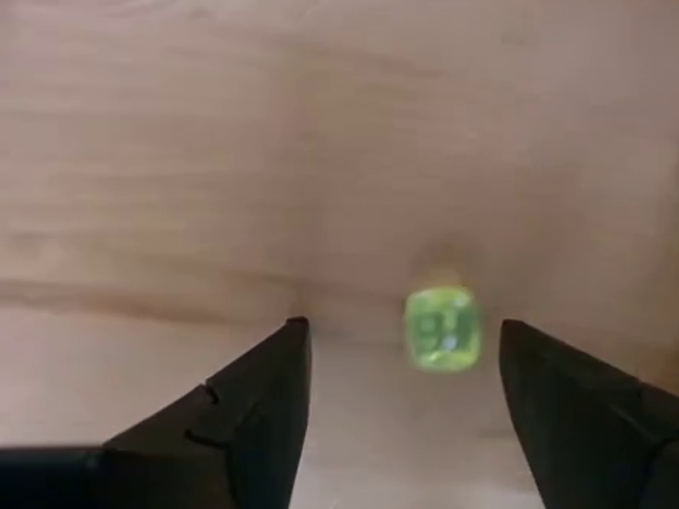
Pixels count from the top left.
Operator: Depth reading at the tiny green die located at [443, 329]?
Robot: Its depth is about 10.5 cm.
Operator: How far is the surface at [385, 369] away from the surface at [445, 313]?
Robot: It comes to 1.9 cm.
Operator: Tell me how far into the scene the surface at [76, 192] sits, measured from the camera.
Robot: The depth is 9.9 cm.
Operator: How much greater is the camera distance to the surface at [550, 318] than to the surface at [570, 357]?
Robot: Around 2.4 cm deeper.
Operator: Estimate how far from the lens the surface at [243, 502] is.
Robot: I'd estimate 6.4 cm.
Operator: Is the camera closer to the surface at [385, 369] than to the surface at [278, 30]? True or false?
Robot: false
